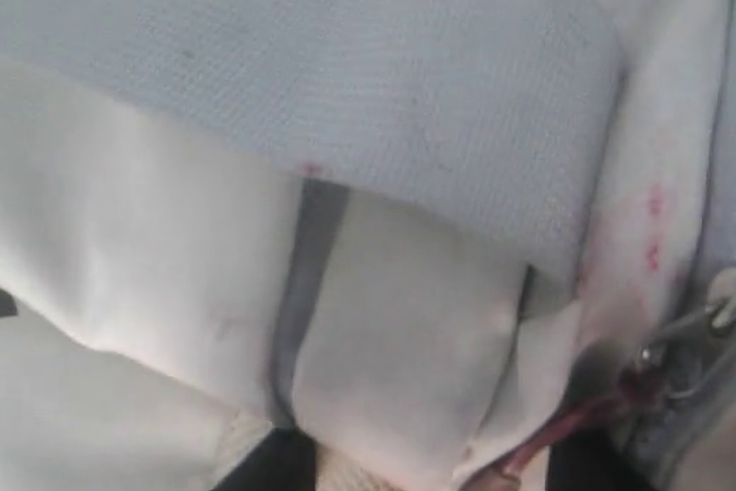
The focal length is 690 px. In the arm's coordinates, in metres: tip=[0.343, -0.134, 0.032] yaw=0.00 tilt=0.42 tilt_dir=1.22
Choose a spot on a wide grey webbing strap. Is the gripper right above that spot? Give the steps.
Wide grey webbing strap: at (450, 92)
Where the gripper would land: (437, 462)
Error right in the image ≈ -0.003 m
Error up in the image ≈ 0.055 m
Image right, in the arm's axes = (cos(yaw), sin(yaw)) = (cos(0.00), sin(0.00)) = (1.000, 0.000)
Image up, in the arm's axes = (-sin(yaw), cos(yaw)) = (0.000, 1.000)
Move = error right * image right + error up * image up = -0.003 * (1.000, 0.000) + 0.055 * (0.000, 1.000) = (-0.003, 0.055) m
New position = tip + move = (0.343, -0.134) + (-0.003, 0.055) = (0.340, -0.079) m
Length of the move = sqrt((-0.003)^2 + 0.055^2) = 0.055 m
Lined up (within 0.02 m)? 0.055 >= 0.02, so no
